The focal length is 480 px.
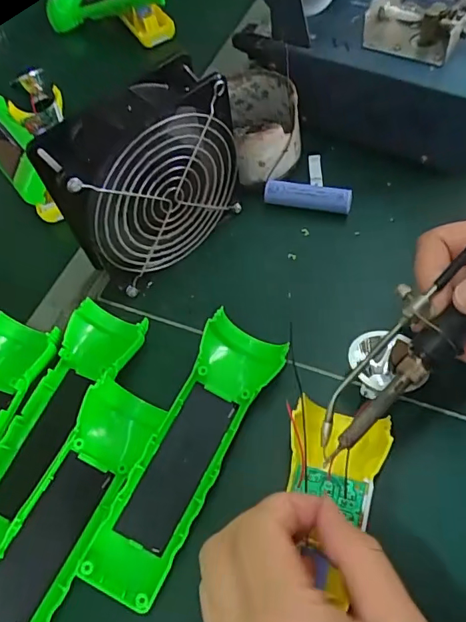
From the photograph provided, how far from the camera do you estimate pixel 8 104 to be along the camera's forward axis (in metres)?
0.469

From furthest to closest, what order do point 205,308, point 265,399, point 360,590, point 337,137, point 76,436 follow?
1. point 337,137
2. point 205,308
3. point 265,399
4. point 76,436
5. point 360,590

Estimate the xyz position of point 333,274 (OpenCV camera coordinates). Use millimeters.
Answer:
(73, -27, 350)

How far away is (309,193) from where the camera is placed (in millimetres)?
363

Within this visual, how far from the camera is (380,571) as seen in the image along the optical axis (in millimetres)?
186

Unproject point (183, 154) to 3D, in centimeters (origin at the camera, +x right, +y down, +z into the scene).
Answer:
(-3.0, -9.6, 29.6)

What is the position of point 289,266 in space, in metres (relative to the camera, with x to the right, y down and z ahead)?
(0.041, -0.032, 0.353)

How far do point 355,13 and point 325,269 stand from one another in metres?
0.204

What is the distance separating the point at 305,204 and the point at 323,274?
5.9cm

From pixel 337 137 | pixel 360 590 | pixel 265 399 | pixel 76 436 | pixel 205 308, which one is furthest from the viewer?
pixel 337 137

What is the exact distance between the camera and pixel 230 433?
275 mm

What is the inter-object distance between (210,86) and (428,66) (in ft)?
0.550

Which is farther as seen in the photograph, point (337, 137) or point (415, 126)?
point (337, 137)

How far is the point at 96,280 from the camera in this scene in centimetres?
36.2

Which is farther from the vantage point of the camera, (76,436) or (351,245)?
(351,245)

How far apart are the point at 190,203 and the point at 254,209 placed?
0.226ft

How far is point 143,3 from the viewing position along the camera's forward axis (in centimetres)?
53.0

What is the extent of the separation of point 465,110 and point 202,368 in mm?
246

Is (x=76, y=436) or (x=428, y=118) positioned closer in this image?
(x=76, y=436)

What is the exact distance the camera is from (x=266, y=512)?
195mm

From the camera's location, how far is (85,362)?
1.032ft

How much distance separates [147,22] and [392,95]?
326 mm

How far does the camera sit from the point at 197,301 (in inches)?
13.53
